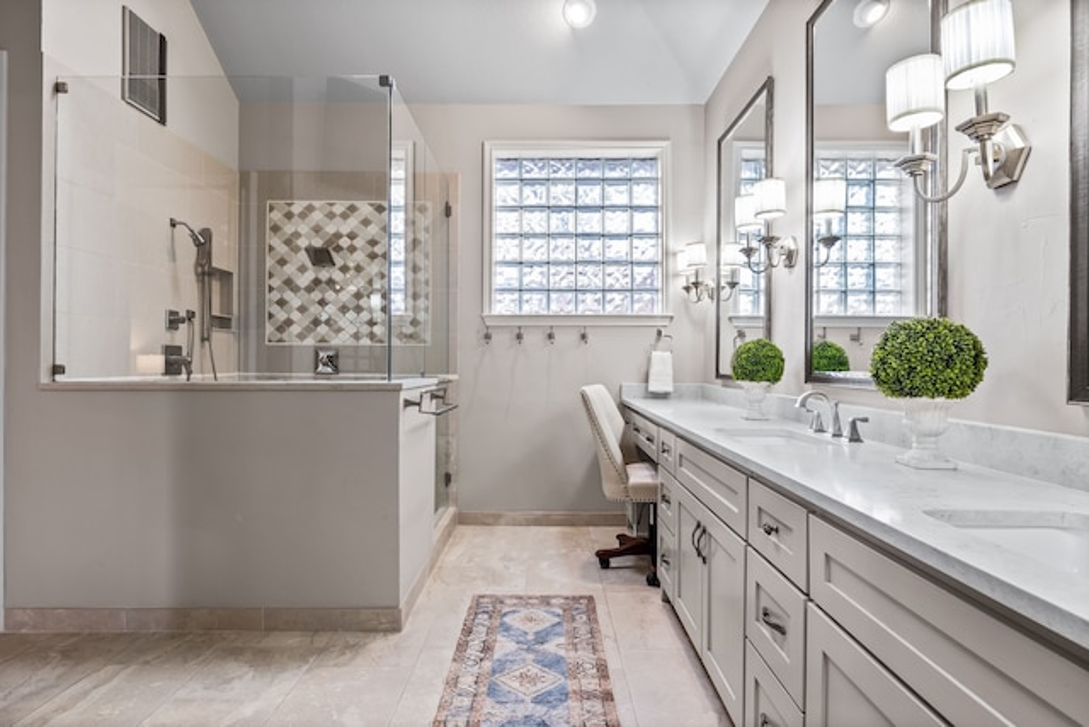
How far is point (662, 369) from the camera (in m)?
3.44
